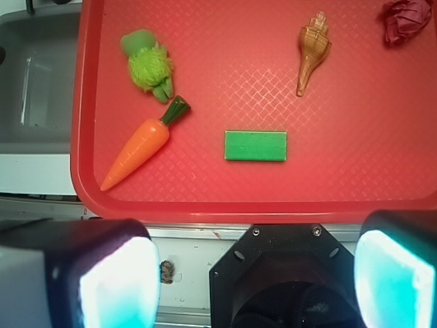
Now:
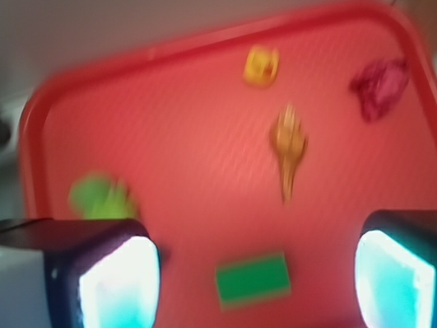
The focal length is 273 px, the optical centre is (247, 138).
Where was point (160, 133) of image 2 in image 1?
[206, 13]
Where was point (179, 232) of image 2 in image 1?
[203, 97]
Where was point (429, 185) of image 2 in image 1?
[427, 113]
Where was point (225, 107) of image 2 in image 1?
[266, 5]
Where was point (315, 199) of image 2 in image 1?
[324, 97]
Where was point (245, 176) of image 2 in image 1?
[269, 65]
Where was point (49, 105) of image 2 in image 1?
out of view
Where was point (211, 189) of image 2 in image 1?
[238, 68]
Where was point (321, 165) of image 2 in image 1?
[337, 71]
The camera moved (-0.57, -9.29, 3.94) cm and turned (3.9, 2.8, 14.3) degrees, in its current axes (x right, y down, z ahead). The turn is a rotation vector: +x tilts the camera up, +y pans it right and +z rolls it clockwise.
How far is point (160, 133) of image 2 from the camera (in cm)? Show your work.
Match in image 1: (206, 13)
Lens distortion: small
Without the rotation = (206, 13) rotated by (-3.9, -2.8, -14.3) degrees = (167, 49)
Shift in y = 49 - 133 = -84 px
Pixels from centre = 49 - 138 = -89 px
Depth = (focal length * move down - pixels from centre * move ahead) / shift = (273 * (-9.29) - (-89) * 3.94) / (-84) = (-2536.17 - (-350.66)) / (-84) = -2185.51 / (-84) = 26.0 cm
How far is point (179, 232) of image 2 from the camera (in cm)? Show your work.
Match in image 1: (203, 97)
Lens distortion: small
Without the rotation = (203, 97) rotated by (-3.9, -2.8, -14.3) degrees = (183, 129)
Shift in y = 129 - 232 = -103 px
Pixels from centre = 129 - 138 = -9 px
Depth = (focal length * move down - pixels from centre * move ahead) / shift = (273 * (-9.29) - (-9) * 3.94) / (-103) = (-2536.17 - (-35.46)) / (-103) = -2500.71 / (-103) = 24.3 cm
